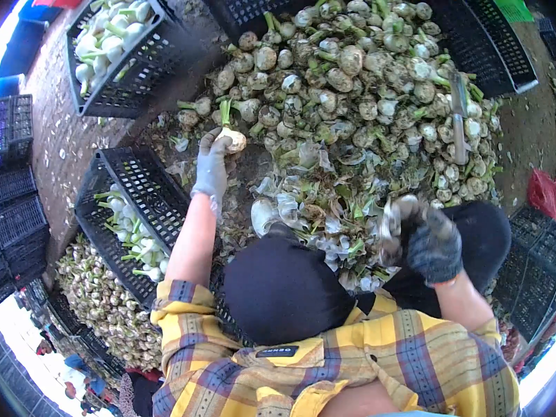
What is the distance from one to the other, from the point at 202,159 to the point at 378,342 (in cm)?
39.1

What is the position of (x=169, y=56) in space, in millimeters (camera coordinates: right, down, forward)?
(-266, -371, 376)

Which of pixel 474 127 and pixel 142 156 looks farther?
pixel 142 156

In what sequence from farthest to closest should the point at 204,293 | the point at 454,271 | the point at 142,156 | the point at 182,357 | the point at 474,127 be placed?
the point at 142,156 → the point at 474,127 → the point at 204,293 → the point at 454,271 → the point at 182,357

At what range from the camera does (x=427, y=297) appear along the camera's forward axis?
0.31 m

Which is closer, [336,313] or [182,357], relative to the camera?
[182,357]

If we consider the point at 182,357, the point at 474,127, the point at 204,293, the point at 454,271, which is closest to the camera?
the point at 182,357

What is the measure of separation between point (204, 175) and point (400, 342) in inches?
14.94

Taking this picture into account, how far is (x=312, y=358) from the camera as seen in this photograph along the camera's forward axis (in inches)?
7.28

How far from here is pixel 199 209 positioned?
334 mm

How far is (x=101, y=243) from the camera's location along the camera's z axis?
538 millimetres

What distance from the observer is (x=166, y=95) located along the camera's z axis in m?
0.51

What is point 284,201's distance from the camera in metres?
0.55

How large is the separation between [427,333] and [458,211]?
19.1cm

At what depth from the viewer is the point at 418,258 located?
25.0 cm

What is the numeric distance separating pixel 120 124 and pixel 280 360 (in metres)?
0.77

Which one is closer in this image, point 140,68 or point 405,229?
point 405,229

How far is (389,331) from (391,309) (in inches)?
4.46

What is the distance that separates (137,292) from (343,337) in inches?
25.31

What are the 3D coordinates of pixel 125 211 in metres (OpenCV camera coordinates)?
(-0.497, 0.010, 0.571)

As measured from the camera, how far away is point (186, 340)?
0.658ft

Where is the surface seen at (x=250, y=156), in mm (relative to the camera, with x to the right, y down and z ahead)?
(-81, -151, 609)

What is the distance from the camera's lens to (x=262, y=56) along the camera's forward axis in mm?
422
